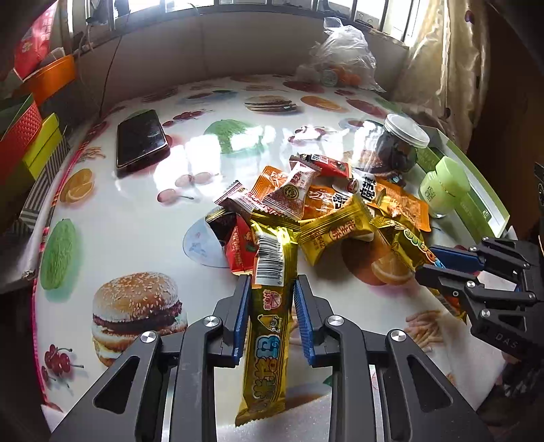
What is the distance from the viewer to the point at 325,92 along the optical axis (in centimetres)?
39.9

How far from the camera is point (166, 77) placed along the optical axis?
381 millimetres

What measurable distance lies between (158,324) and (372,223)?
183mm

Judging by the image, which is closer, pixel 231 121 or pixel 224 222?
pixel 224 222

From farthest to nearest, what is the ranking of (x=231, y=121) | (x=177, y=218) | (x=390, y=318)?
1. (x=231, y=121)
2. (x=177, y=218)
3. (x=390, y=318)

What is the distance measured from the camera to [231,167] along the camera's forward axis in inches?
8.69

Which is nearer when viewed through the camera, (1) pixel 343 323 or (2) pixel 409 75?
(1) pixel 343 323

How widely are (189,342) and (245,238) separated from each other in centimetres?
9.0

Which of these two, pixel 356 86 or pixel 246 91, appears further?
pixel 356 86

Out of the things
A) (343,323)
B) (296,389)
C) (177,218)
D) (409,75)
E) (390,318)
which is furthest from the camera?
(409,75)

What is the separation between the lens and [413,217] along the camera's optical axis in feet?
0.629

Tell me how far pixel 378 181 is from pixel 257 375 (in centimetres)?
22.7

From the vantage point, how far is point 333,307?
0.476 ft

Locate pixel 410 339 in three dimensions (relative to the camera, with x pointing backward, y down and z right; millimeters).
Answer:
(-60, 43, 55)

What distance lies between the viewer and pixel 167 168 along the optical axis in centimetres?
21.6

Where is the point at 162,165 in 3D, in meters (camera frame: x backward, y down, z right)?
(-0.219, -0.076, -0.129)

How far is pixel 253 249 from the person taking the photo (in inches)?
5.62

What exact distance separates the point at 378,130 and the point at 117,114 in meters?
0.534

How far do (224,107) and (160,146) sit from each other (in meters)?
0.148

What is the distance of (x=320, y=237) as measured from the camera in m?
0.153

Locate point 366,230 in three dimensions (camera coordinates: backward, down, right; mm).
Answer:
(-157, 1, 78)

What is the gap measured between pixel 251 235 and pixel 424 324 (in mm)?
172

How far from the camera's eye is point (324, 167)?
0.208 m
